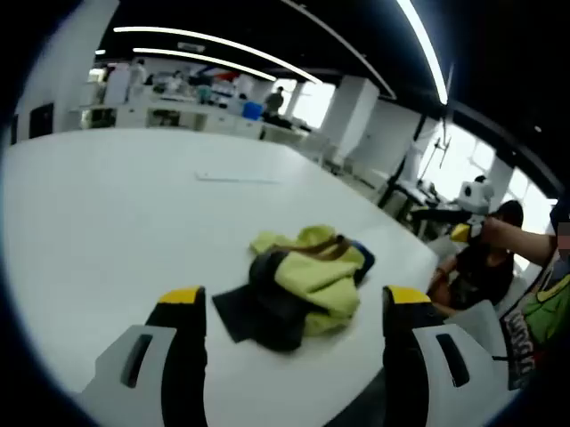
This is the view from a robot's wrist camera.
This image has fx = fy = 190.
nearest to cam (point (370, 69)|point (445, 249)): point (445, 249)
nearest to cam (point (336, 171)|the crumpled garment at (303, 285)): the crumpled garment at (303, 285)
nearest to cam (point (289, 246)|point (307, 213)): point (289, 246)
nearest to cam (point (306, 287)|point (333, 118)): point (306, 287)
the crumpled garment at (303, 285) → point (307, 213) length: 12.8 inches
